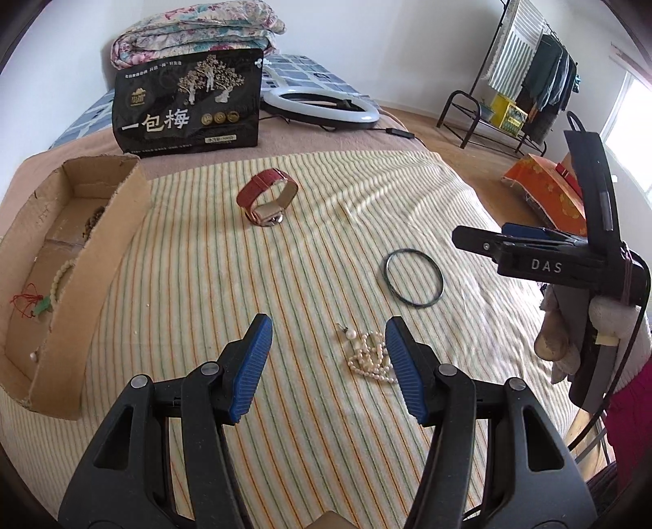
(1) From where the camera stands, is point (123,310) or point (243,438) closer?
A: point (243,438) B: point (123,310)
Solution: A
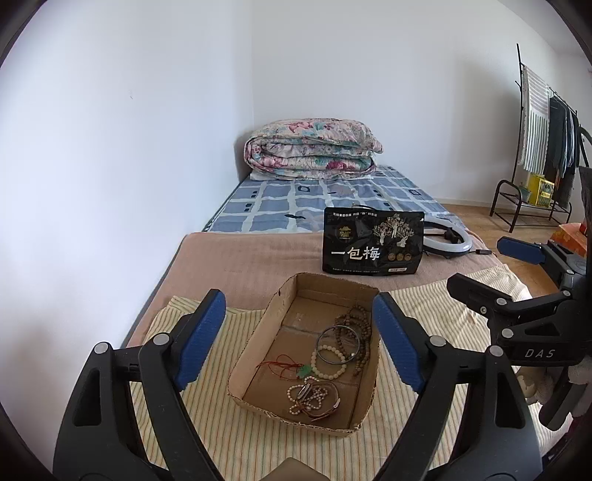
(2) From where the camera stands, is point (455,270) or point (163,346) closer?
A: point (163,346) B: point (455,270)
Solution: A
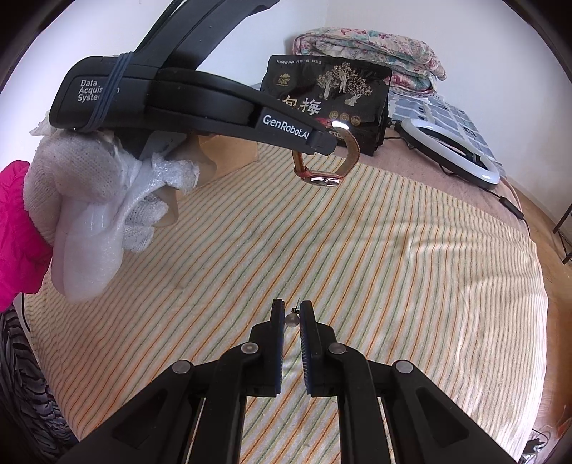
(3) From where the camera stands, is point (423,307) or point (202,222) closer?
A: point (202,222) B: point (423,307)
Solution: B
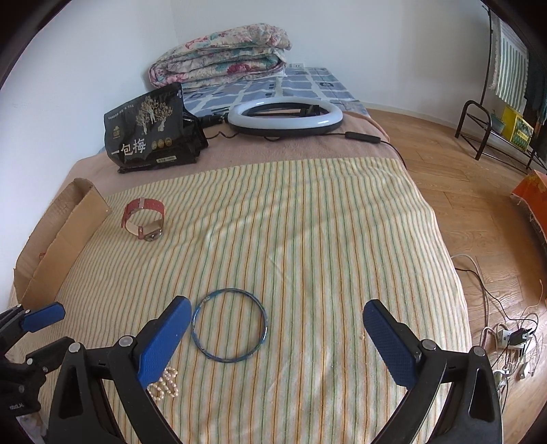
(4) From where the camera stands, is point (200,401) or point (286,179) closer?
A: point (200,401) B: point (286,179)
Solution: A
